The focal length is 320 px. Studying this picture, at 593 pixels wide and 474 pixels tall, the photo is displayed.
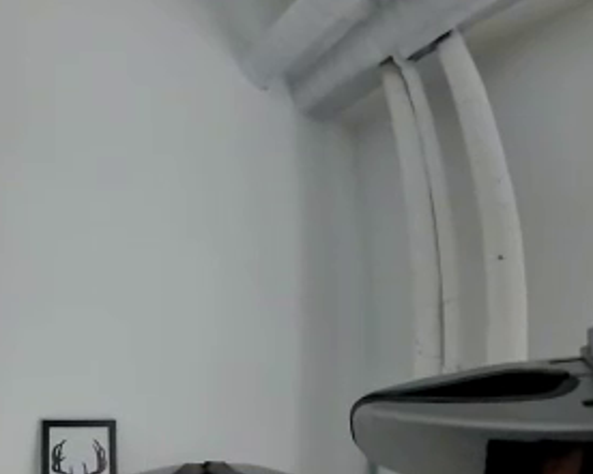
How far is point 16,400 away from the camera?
1.270 ft

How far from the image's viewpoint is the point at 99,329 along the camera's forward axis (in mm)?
541

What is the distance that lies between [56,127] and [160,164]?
0.852 feet

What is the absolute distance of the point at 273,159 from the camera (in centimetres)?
103.0

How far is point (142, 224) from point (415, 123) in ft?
2.607

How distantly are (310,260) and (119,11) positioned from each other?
0.960 metres

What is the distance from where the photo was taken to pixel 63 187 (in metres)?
0.568

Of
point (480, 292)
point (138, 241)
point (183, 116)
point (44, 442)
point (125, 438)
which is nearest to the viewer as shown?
point (44, 442)

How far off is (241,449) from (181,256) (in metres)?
0.505

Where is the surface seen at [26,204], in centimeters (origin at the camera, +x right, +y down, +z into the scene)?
(-52.6, -8.9, 50.5)

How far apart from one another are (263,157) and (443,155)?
0.504 meters

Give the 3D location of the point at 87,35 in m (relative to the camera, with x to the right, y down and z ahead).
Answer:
(-0.517, -0.584, 0.709)

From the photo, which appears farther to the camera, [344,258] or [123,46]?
[344,258]

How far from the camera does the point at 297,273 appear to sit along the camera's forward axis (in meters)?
0.964

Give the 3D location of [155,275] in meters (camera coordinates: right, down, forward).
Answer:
(-0.305, 0.080, 0.660)

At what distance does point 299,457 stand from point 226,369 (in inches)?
14.41

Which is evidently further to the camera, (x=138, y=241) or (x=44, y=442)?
(x=138, y=241)

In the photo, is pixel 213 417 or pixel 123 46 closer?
pixel 213 417

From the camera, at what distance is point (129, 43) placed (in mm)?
795

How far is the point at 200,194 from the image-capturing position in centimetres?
80.5

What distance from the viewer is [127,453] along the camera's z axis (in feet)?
1.636

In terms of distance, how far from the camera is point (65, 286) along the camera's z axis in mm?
518

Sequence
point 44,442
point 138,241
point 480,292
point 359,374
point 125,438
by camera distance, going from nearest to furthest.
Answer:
point 44,442
point 125,438
point 138,241
point 480,292
point 359,374
